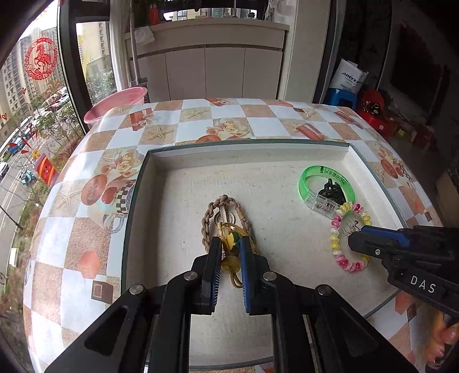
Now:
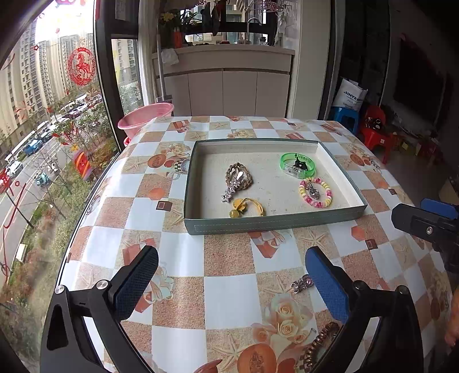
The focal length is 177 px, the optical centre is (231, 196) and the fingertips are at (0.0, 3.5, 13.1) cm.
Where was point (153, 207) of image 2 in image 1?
[88, 293]
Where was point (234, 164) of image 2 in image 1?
[218, 199]
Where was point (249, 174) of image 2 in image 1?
[246, 220]
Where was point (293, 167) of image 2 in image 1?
[324, 197]
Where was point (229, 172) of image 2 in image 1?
[209, 219]
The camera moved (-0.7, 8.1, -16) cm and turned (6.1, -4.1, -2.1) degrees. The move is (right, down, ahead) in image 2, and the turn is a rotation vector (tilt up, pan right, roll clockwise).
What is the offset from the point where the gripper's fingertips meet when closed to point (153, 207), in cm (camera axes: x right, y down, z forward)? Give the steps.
In image 1: (88, 293)
Lens distortion: too large to triangulate
Estimated depth ≈ 26.8 cm
Right of the camera ≈ -12.6 cm
Down from the camera ≈ 1.8 cm
Offset = (right, down, depth) - fingertips = (-12.6, 1.8, 26.8) - (0.0, 3.5, 13.1) = (-12.6, -1.7, 13.7) cm
If I closed now, would that point be between the fingertips? no
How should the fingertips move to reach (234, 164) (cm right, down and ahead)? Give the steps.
In image 1: (218, 199)
Lens distortion: small
Corrected for the turn = (218, 199) rotated by (-6.1, 4.1, 2.1) degrees = (230, 218)
Disparity in y = 218 - 164 = 54 px
Pixels from centre = 218 - 196 = 22 px
Depth = (focal length · move down - pixels from centre · move ahead) / disparity = (177 · 8.1 - 22 · (-16)) / 54 = (1433.7 - (-352)) / 54 = 1785.7 / 54 = 33.1 cm
Right of the camera = (x - centre x) · depth / focal length = (234 - 231) · 33.1 / 177 = 0.6 cm
Down from the camera = (y - centre y) · depth / focal length = (164 - 196) · 33.1 / 177 = -6.0 cm
Offset = (right, down, depth) - fingertips = (0.6, -6.0, 33.1) - (0.0, 3.5, 13.1) = (0.6, -9.5, 20.0) cm
If I closed now, would that point be between the fingertips? no
